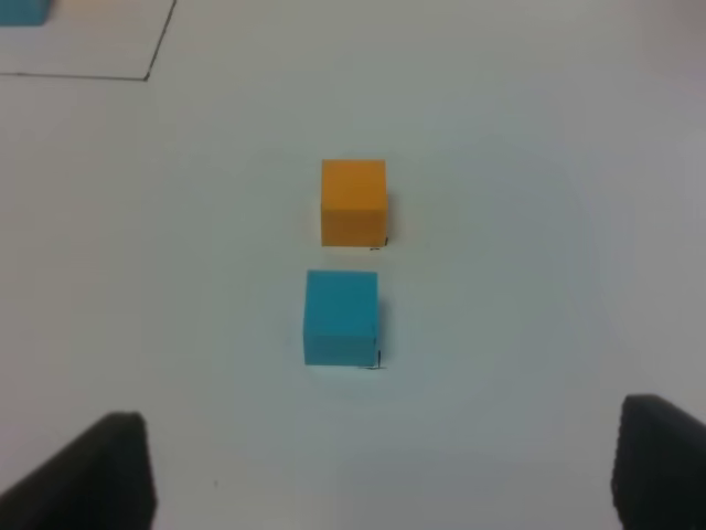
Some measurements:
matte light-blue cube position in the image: <341, 317>
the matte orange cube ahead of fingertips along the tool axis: 12 inches.
